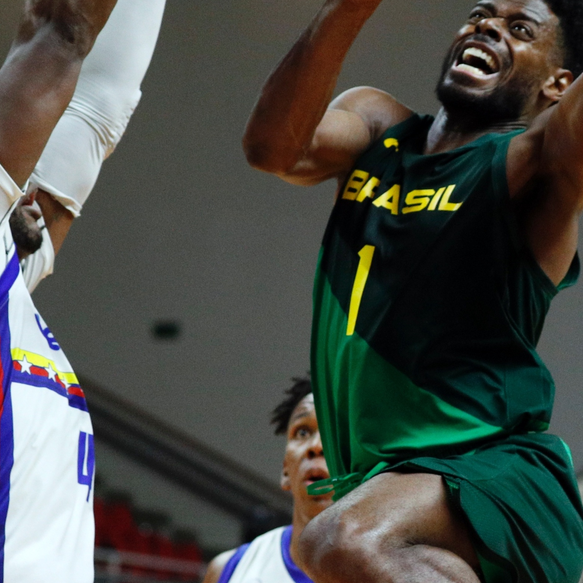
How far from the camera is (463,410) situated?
3146 mm

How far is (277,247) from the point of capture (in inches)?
594

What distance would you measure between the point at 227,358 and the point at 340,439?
12.0 metres

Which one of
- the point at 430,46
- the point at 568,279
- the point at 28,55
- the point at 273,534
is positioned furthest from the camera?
the point at 430,46

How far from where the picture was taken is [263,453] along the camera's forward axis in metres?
15.1

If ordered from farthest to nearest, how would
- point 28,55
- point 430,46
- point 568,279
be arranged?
point 430,46
point 568,279
point 28,55

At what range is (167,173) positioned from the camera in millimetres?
15467

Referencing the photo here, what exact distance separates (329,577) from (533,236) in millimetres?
916

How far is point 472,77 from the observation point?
3469 millimetres

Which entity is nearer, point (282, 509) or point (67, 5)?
point (67, 5)

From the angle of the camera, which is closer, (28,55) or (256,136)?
(28,55)

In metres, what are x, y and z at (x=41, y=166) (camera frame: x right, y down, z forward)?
(-0.61, -0.31, 3.50)

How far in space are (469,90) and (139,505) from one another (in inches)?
481

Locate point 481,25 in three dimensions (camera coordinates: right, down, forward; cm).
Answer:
(47, -65, 353)

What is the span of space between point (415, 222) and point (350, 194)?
0.92 ft

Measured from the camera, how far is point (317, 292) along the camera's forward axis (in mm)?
3492

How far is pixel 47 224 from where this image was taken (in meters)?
3.55

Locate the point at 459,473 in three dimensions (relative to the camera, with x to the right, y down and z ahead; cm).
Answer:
(34, 38, 299)

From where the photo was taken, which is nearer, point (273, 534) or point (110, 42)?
point (110, 42)

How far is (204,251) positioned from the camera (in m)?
15.4

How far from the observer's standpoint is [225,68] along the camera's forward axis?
1512 cm

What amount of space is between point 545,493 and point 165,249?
496 inches

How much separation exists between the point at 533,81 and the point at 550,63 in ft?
0.24
